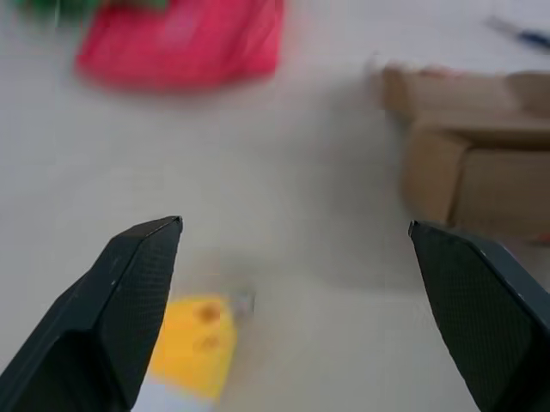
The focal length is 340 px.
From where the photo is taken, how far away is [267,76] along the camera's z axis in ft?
1.176

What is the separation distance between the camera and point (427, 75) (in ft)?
1.089

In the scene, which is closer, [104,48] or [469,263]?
[469,263]

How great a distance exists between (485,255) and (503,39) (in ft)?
1.443

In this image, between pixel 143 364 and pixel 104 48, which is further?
pixel 104 48

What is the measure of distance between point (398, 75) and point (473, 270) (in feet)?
1.031

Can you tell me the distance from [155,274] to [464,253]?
0.071 meters

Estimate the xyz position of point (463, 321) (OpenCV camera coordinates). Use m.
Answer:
(0.042, 0.025, 0.074)

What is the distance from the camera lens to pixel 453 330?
78 mm

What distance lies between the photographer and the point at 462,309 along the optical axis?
0.245 feet

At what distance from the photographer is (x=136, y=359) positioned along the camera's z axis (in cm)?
6.9

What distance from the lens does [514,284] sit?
0.204 feet

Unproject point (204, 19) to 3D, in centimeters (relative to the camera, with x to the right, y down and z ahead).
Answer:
(-8.2, -21.9, 38.9)

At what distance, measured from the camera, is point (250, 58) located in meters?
0.336

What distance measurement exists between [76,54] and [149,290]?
0.440 meters

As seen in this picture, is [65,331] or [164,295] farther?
[164,295]

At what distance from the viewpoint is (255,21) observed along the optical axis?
1.224ft

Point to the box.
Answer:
[468,176]
